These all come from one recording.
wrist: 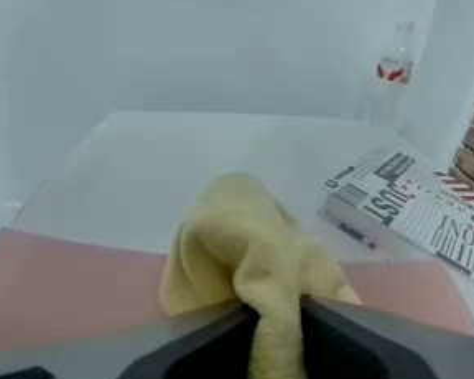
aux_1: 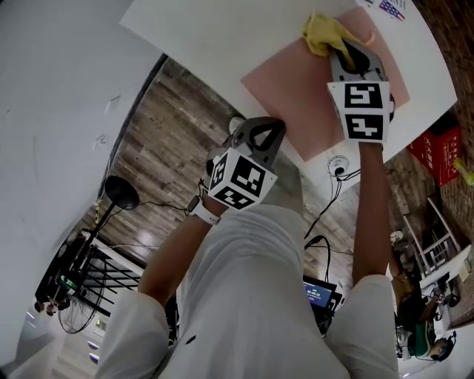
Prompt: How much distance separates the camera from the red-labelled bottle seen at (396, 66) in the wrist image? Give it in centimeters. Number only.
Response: 36.8

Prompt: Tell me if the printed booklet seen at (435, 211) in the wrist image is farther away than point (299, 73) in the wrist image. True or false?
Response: false

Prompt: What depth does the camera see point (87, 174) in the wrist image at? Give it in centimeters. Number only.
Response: 31.9

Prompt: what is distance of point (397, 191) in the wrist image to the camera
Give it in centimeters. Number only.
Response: 23.3

